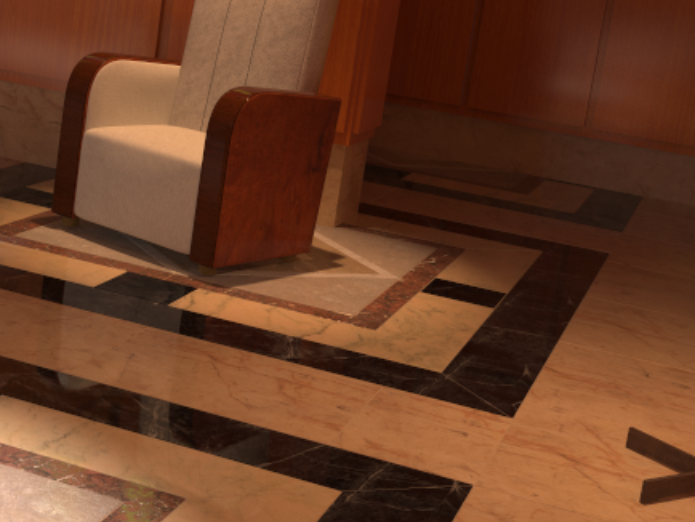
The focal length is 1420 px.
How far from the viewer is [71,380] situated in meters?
3.34

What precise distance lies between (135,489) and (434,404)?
1.03 metres

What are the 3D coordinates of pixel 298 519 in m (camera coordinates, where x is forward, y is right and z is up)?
(2.81, -0.10, -0.50)

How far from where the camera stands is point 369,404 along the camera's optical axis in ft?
11.6

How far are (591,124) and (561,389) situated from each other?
3576 millimetres

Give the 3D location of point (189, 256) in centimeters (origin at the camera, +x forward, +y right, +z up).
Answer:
(445, -49, 1)

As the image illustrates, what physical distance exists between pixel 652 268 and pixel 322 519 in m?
3.09

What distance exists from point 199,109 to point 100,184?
48cm

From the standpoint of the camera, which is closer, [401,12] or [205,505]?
[205,505]

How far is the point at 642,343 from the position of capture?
452 cm

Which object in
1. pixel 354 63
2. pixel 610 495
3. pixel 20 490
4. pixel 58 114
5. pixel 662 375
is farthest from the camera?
pixel 58 114

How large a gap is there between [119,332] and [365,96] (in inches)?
75.2

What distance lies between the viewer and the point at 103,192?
462cm

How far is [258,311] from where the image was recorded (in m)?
4.17

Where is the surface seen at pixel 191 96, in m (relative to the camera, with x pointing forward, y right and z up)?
(4.89, -0.54, 0.57)

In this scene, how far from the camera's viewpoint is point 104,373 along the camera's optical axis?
11.2 feet

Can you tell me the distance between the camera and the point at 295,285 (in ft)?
14.8

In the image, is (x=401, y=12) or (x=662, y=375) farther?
(x=401, y=12)

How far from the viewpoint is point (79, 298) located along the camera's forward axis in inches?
157

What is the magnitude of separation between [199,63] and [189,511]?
243 centimetres

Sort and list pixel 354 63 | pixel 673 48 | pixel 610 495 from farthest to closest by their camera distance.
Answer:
pixel 673 48
pixel 354 63
pixel 610 495

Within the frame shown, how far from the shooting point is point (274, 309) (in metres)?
4.22

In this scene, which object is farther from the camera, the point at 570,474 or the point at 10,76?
the point at 10,76
